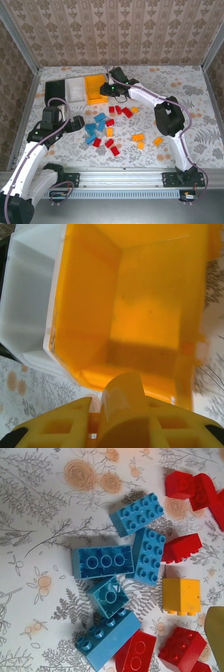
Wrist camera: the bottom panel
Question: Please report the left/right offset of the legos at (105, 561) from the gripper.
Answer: 1.2 cm right

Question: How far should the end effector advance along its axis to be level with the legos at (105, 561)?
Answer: approx. 13.2 cm

